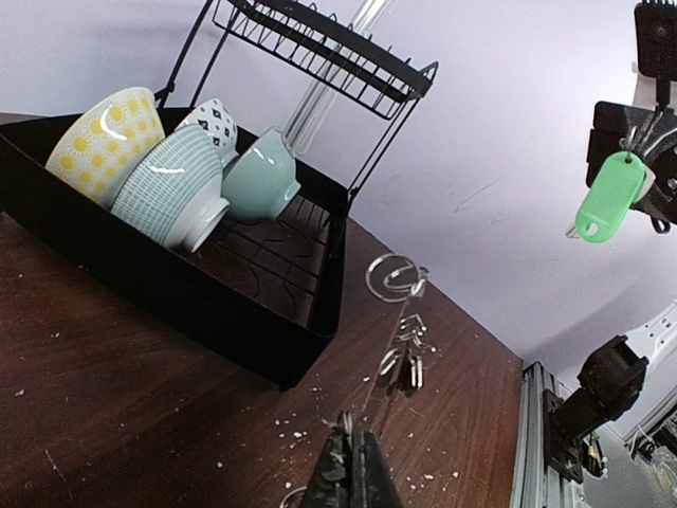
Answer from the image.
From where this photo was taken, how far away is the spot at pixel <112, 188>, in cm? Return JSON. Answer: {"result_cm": 20.7}
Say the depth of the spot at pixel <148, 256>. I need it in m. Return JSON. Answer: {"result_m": 0.180}
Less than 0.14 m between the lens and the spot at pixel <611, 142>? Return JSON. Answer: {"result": false}
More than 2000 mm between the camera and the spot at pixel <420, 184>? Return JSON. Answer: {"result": false}
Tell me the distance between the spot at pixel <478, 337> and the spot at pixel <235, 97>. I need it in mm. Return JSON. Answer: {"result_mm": 620}
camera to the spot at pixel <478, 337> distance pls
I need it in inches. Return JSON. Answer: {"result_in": 21.8}
